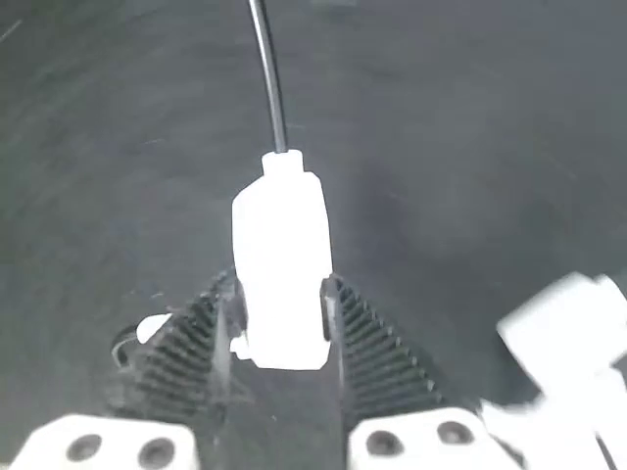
1. Can I get the width of the white two-prong plug? Round it.
3 cm
2. The white two-prong plug — real length? Round it.
6 cm
3. Estimate depth: the white two-prong plug. Round it.
13 cm
